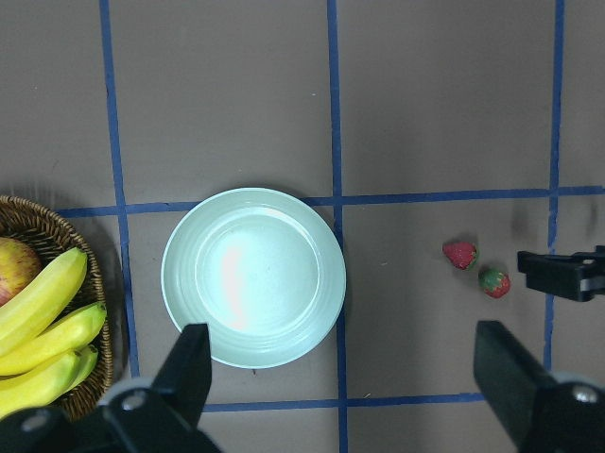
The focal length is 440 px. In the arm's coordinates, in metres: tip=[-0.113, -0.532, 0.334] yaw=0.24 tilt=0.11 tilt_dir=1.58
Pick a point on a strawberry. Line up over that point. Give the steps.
Strawberry: at (463, 254)
Going straight down, the gripper lands at: (320, 232)
Gap right in the picture ≈ 0.152 m
Gap up in the picture ≈ -0.026 m
Picture right, in the arm's axes = (cos(yaw), sin(yaw)) = (cos(0.24), sin(0.24)) = (0.971, 0.238)
Picture up, in the arm's axes = (-sin(yaw), cos(yaw)) = (-0.238, 0.971)
Move = gap right × picture right + gap up × picture up = 0.152 × (0.971, 0.238) + (-0.026) × (-0.238, 0.971) = (0.154, 0.011) m
New position = tip + move = (-0.113, -0.532) + (0.154, 0.011) = (0.041, -0.521) m
Distance to move = √(0.154² + 0.011²) = 0.154 m
Lined up already (within 0.02 m)? 0.154 ≥ 0.02, so no
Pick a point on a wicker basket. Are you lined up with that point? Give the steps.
Wicker basket: at (28, 222)
Going straight down, the gripper lands at: (320, 232)
Gap right in the picture ≈ -0.311 m
Gap up in the picture ≈ 0.015 m
Picture right, in the arm's axes = (cos(yaw), sin(yaw)) = (cos(0.24), sin(0.24)) = (0.971, 0.238)
Picture up, in the arm's axes = (-sin(yaw), cos(yaw)) = (-0.238, 0.971)
Move = gap right × picture right + gap up × picture up = -0.311 × (0.971, 0.238) + 0.015 × (-0.238, 0.971) = (-0.306, -0.059) m
New position = tip + move = (-0.113, -0.532) + (-0.306, -0.059) = (-0.419, -0.591) m
Distance to move = √((-0.306)² + (-0.059)²) = 0.312 m
Lined up (within 0.02 m)? 0.312 ≥ 0.02, so no
